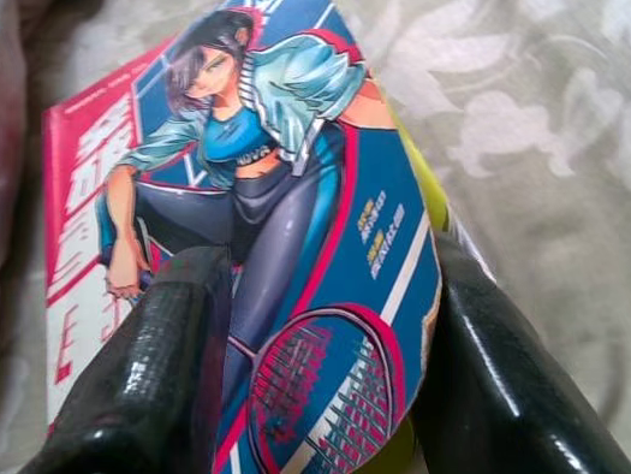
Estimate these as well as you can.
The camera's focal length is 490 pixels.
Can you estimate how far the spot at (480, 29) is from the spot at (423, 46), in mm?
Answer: 20 mm.
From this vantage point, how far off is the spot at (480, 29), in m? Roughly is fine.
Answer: 0.16 m.
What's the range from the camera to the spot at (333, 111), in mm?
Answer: 135 mm.
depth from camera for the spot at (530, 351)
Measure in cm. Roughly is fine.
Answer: 6 cm.
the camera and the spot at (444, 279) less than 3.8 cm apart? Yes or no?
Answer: No.
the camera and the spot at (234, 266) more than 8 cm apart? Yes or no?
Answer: Yes.
